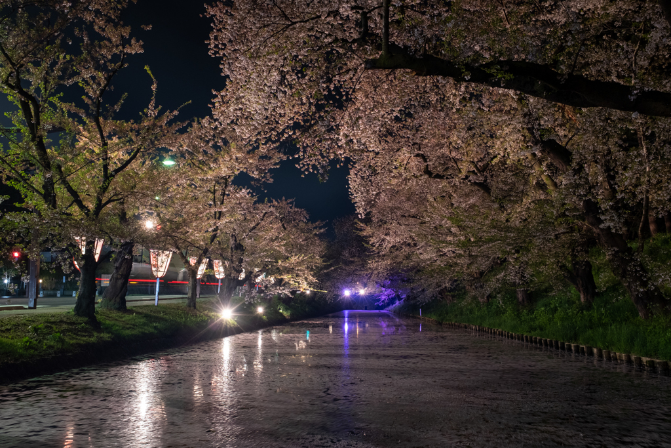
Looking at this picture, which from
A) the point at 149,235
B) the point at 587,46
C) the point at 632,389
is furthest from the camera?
the point at 149,235

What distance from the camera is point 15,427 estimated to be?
21.2ft

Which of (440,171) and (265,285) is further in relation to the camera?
(265,285)

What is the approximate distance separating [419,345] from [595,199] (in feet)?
28.4

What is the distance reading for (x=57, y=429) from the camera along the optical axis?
6.32 meters

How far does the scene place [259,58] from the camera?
12398 mm

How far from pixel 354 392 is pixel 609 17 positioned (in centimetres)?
1042

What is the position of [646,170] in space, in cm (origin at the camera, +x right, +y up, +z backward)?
(808, 140, -1203)

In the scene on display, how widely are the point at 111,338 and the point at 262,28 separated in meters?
10.6

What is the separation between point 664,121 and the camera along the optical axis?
403 inches

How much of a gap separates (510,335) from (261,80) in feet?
54.5

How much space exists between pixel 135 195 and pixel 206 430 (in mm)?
12670

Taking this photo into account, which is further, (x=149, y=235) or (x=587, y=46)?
(x=149, y=235)

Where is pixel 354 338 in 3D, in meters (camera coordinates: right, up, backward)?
(0.94, -5.54, -22.50)

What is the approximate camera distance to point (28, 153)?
14.3 meters

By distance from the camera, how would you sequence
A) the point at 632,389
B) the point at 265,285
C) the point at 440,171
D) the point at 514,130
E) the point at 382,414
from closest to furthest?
the point at 382,414 → the point at 632,389 → the point at 514,130 → the point at 440,171 → the point at 265,285

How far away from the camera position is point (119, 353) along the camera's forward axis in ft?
48.5

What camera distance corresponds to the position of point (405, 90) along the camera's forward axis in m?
15.0

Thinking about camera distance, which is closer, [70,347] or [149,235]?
[70,347]

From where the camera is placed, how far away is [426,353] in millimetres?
15648

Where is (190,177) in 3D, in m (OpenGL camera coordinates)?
(-7.30, 2.34, -23.30)

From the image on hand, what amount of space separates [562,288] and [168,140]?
61.2 feet

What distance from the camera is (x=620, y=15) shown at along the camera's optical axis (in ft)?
36.0
